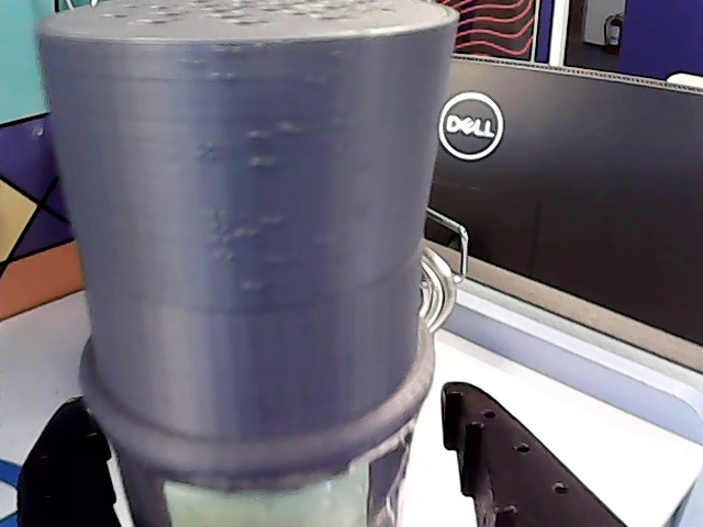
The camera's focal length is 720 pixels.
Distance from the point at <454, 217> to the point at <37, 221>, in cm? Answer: 40.1
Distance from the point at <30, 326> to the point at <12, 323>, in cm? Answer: 0.9
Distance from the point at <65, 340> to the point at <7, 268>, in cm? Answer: 3.7
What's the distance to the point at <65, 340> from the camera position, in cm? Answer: 26.2
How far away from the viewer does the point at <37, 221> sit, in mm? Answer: 271
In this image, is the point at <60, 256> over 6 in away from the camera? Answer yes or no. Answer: Yes.
